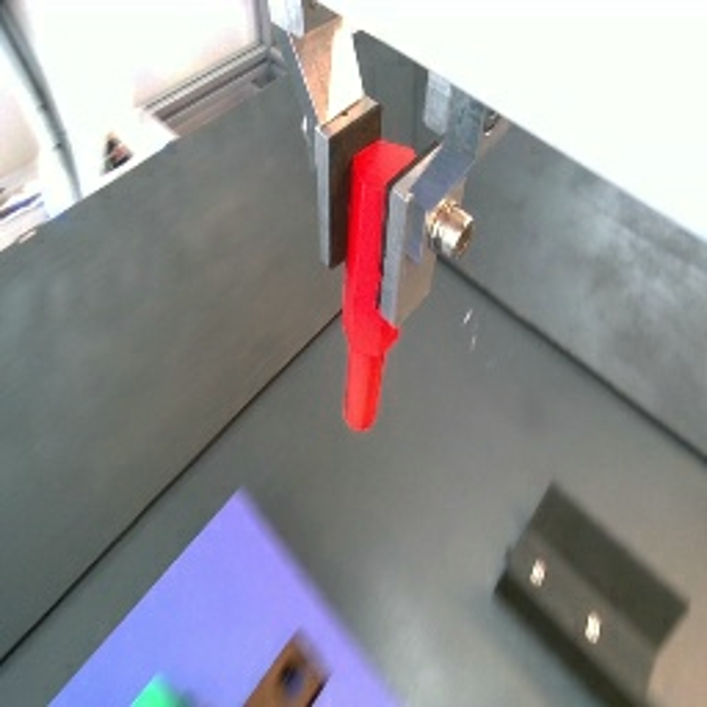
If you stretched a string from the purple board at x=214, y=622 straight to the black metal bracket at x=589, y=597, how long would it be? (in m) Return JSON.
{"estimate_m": 0.31}
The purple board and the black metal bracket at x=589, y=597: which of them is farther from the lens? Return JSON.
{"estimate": "black metal bracket"}
